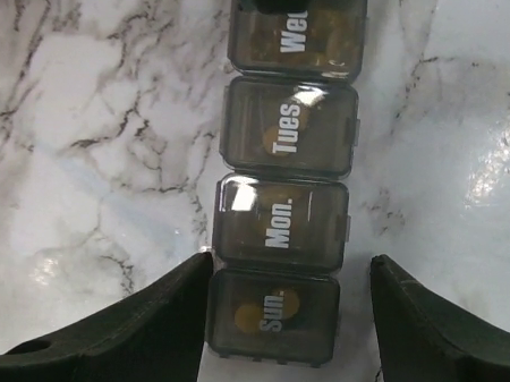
How far does the pill box near (265, 317) sit to either side of the jaws? Tell me briefly.
=> Just about 0.3 in to the left.
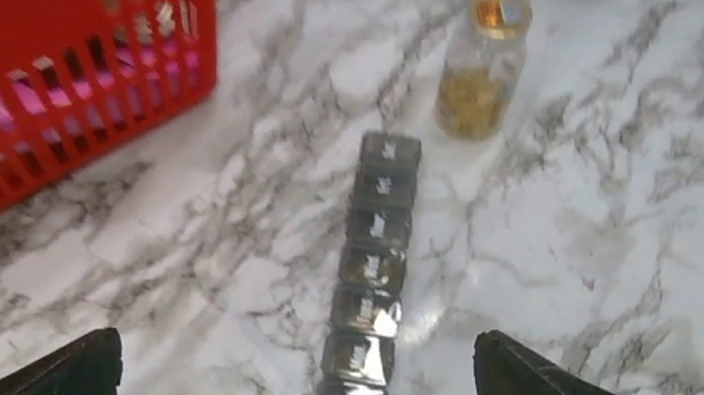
How far does the bottle near (484, 64) sit to either side of the jaws? Tell me briefly.
=> Just about 4.2 in to the right.
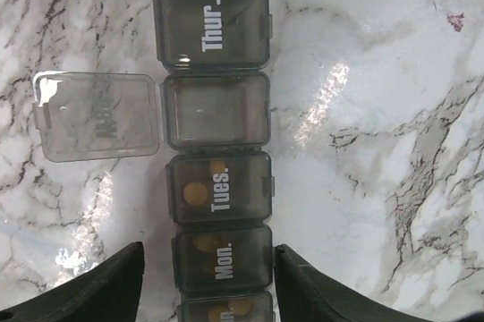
How far does the grey pill box near (217, 29) sit to either side of the jaws? Tell me briefly.
=> Just about 0.2 in to the right.
